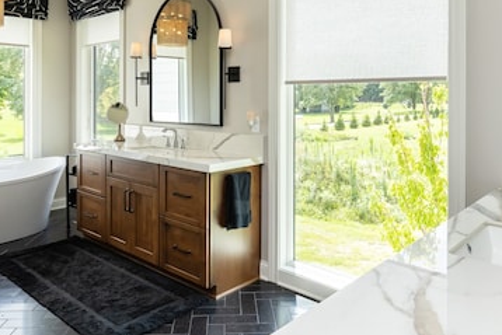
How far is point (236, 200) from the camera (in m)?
3.031
